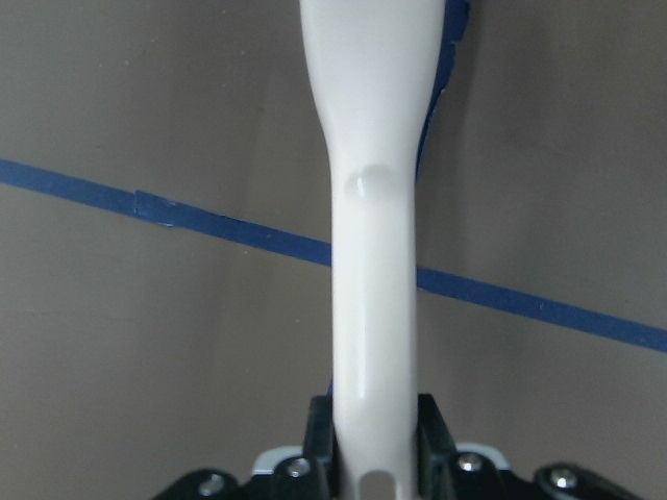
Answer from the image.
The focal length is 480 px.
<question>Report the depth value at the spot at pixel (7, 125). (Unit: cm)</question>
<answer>About 19 cm from the camera.</answer>
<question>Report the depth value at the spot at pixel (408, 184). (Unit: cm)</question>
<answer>About 13 cm from the camera.</answer>
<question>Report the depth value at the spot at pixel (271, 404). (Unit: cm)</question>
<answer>About 22 cm from the camera.</answer>
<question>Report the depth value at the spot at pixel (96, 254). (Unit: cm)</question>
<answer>About 20 cm from the camera.</answer>
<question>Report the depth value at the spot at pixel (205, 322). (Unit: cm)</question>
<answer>About 21 cm from the camera.</answer>
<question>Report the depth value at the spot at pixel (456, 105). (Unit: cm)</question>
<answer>About 18 cm from the camera.</answer>
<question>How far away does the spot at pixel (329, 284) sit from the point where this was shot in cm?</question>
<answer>The spot at pixel (329, 284) sits about 20 cm away.</answer>
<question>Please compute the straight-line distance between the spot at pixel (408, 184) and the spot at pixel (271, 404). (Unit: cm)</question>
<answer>Best guess: 13 cm.</answer>
